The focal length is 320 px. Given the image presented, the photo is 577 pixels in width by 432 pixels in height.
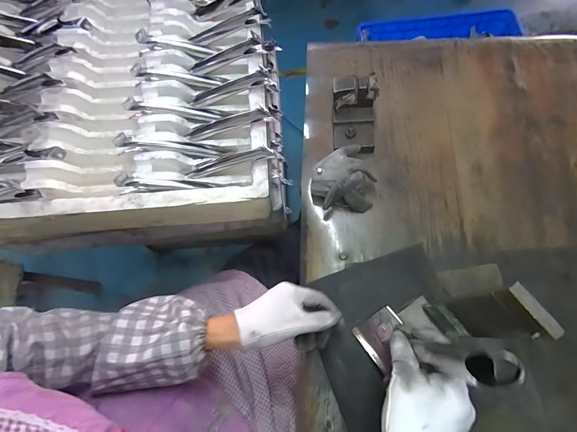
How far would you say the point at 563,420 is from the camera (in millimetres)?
372

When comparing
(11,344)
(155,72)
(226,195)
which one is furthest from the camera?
(155,72)

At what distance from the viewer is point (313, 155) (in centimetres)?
50.9

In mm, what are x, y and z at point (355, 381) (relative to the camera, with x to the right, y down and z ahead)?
(82, 201, 393)

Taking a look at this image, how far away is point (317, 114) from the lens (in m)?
0.543

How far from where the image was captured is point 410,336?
13.59 inches

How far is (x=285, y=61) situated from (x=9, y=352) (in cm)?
193.2

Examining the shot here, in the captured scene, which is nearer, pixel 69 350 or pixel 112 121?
pixel 69 350

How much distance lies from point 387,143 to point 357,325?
0.937 feet

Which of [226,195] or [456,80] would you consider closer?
[226,195]

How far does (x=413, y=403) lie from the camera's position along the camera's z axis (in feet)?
0.924

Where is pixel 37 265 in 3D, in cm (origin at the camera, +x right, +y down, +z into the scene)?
(-88.6, 17.4, 114.5)

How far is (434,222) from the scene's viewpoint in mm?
468

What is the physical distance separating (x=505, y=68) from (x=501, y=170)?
0.653ft

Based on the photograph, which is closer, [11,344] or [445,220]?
[11,344]

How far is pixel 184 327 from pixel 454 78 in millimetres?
569

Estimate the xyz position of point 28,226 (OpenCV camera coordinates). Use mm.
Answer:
(-393, 15, 489)

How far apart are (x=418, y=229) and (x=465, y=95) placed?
0.256 m

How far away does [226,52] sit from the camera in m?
0.554

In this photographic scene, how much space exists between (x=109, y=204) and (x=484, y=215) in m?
0.541

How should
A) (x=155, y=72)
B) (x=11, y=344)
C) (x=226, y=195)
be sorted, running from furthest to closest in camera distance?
(x=155, y=72), (x=226, y=195), (x=11, y=344)

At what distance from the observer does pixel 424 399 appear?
0.280 meters

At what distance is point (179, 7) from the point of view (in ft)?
2.040
